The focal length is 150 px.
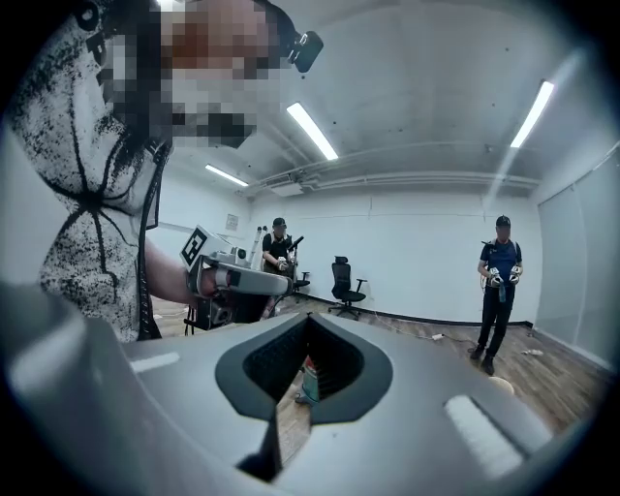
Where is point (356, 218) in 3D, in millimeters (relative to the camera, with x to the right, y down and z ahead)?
(1172, -672, 3693)

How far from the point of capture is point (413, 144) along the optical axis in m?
2.235

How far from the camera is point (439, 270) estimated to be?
8.016 feet

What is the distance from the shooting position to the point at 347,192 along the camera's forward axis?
156.56 inches

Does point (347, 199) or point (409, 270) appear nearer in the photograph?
point (409, 270)

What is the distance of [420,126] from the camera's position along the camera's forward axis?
1845 millimetres

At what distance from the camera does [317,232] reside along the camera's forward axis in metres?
4.213

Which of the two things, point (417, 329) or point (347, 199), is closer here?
point (417, 329)

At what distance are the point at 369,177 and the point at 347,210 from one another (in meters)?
1.038

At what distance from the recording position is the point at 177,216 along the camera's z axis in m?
3.531

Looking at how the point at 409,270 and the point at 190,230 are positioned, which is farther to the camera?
the point at 190,230

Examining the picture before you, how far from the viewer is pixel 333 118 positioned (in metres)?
2.117

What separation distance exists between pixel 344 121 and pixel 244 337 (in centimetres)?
313.3

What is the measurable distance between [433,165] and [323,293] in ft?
13.727

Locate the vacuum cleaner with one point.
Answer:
(308, 379)

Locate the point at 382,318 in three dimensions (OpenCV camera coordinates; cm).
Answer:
(156.2, 163.2, 282.9)

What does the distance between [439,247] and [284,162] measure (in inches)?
160.04

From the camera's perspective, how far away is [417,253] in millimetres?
2778
